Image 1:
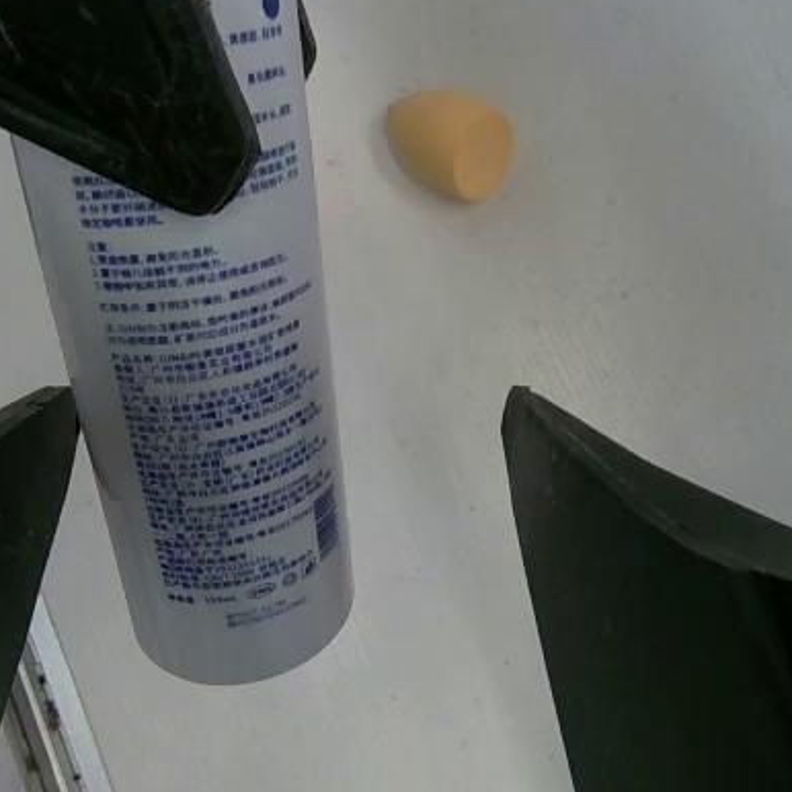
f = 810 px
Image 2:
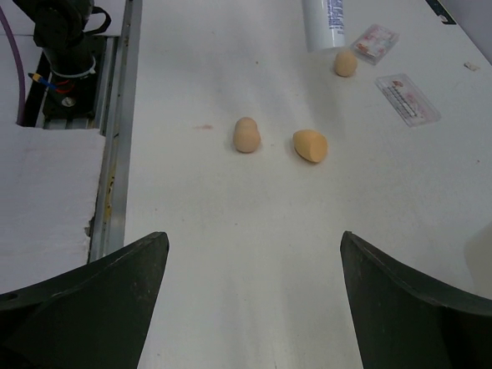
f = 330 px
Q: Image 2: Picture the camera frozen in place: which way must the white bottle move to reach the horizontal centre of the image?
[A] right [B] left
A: [B]
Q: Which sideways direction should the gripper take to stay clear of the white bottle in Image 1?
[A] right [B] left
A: [A]
